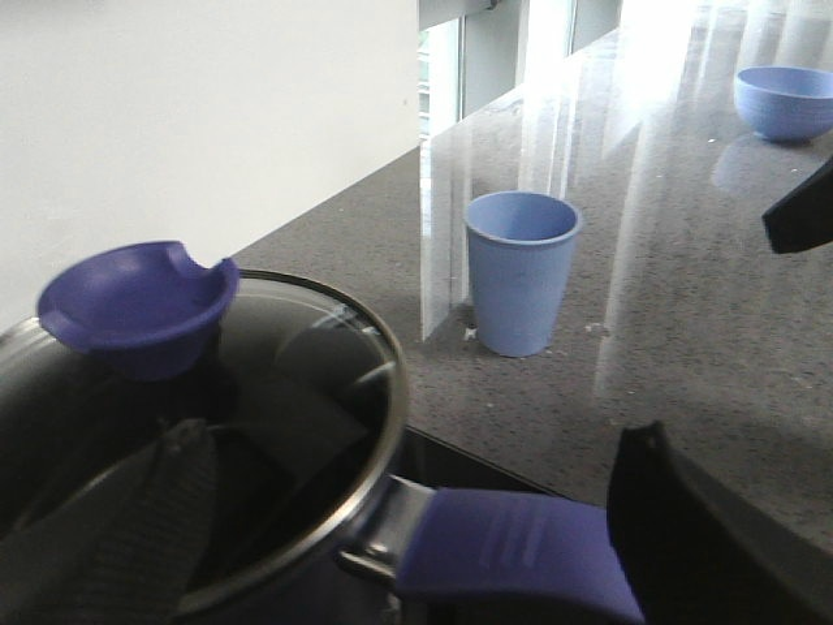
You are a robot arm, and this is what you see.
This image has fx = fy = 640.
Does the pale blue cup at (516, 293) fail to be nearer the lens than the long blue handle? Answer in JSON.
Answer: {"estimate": "yes"}
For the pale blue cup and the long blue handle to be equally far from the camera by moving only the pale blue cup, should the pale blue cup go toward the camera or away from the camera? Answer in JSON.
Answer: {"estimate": "toward the camera"}
